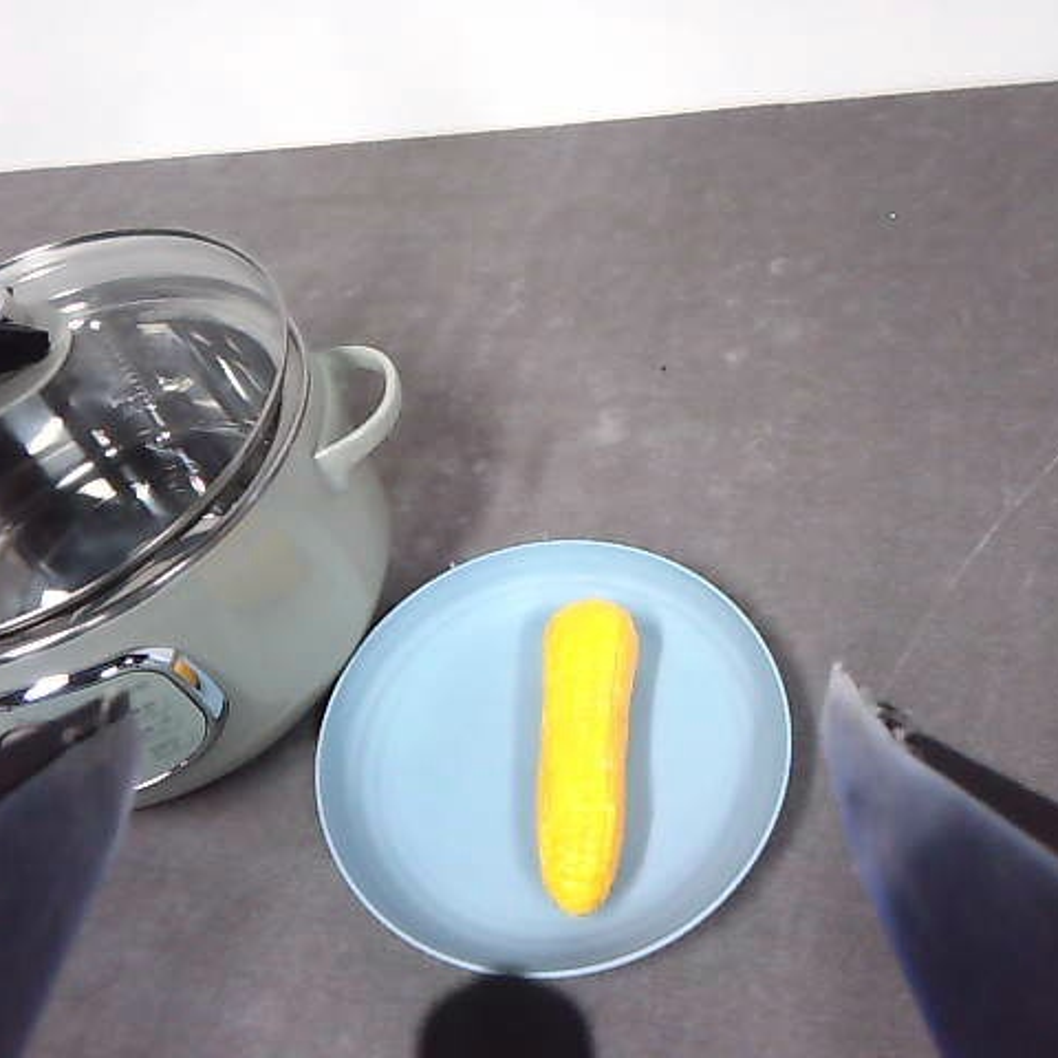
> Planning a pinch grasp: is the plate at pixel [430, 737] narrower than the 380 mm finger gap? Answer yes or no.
Yes.
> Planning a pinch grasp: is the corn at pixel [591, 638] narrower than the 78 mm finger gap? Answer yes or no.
Yes.
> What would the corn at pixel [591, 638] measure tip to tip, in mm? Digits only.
129
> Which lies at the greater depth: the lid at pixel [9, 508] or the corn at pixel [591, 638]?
lid
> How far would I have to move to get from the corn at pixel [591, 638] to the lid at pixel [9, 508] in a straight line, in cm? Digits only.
30.7
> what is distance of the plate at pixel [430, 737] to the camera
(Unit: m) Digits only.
0.450
